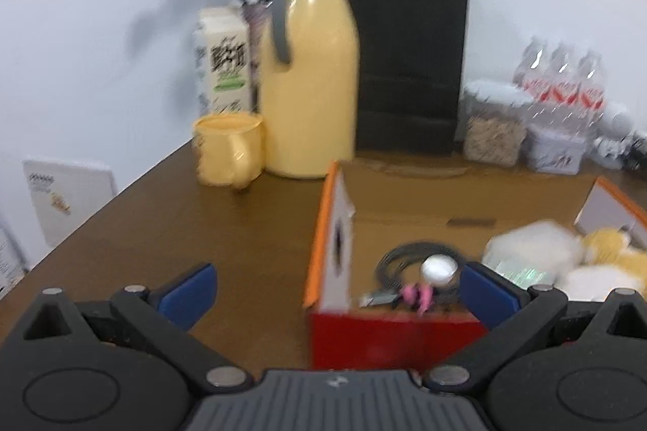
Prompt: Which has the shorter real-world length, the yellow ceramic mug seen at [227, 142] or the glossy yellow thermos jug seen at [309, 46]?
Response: The yellow ceramic mug

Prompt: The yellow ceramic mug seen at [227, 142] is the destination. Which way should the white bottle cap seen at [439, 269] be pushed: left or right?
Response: Left

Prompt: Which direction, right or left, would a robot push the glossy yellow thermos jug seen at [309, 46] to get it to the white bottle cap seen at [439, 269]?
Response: Right

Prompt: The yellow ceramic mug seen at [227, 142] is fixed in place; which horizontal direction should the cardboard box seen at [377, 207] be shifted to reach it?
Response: Left

